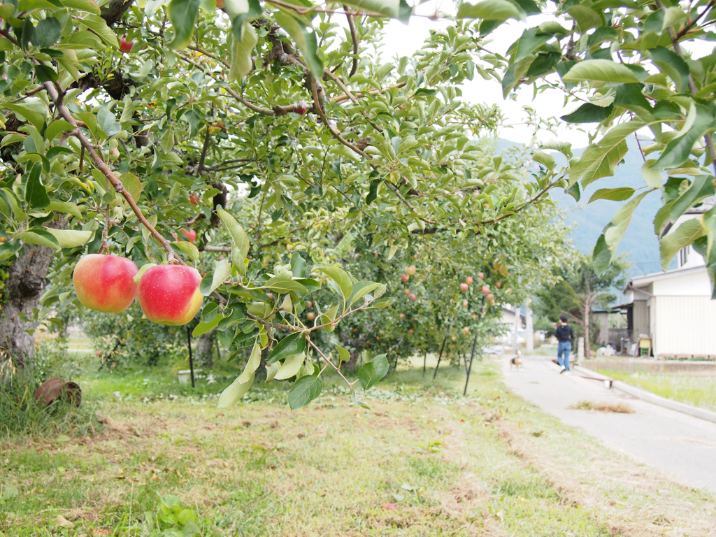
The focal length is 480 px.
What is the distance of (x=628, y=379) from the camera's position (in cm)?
1108

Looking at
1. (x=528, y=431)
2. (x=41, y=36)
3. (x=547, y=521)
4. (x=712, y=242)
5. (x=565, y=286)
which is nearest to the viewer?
(x=712, y=242)

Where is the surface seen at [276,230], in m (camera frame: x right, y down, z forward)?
(-0.64, -0.30, 3.76)

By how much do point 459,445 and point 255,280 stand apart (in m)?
3.58

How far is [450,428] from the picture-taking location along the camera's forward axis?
5090 millimetres

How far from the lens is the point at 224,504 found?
2705 mm

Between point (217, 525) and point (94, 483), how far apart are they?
39.6 inches

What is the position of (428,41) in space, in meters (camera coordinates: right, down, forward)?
(0.32, -1.02, 2.15)

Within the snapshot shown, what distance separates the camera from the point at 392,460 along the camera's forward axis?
369 cm

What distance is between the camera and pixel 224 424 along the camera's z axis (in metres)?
4.99

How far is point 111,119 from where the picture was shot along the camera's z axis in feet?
4.69

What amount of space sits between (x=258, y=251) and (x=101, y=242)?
66.0 inches

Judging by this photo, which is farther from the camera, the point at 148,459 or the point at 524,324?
the point at 524,324

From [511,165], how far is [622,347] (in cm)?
2413

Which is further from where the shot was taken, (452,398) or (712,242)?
(452,398)

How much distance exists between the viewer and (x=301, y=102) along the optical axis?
97.7 inches

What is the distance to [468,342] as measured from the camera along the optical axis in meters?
9.39

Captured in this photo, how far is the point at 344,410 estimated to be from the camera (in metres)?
6.00

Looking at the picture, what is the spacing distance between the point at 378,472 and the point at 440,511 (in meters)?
0.74

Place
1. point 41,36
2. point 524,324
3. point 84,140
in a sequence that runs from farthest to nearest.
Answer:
point 524,324, point 84,140, point 41,36

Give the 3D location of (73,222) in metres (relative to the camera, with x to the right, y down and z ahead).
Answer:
(-1.01, -0.16, 1.69)

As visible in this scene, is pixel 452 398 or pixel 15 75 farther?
pixel 452 398

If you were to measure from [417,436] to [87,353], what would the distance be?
1134 cm
